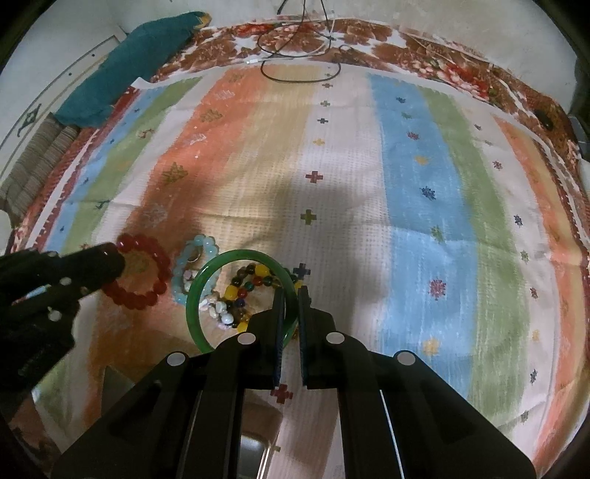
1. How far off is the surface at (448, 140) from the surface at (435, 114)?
About 0.081 m, straight-line.
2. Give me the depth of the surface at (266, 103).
The camera is 0.327 m from the surface at (266, 103).
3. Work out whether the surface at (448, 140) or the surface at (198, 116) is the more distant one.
I'd go with the surface at (198, 116).
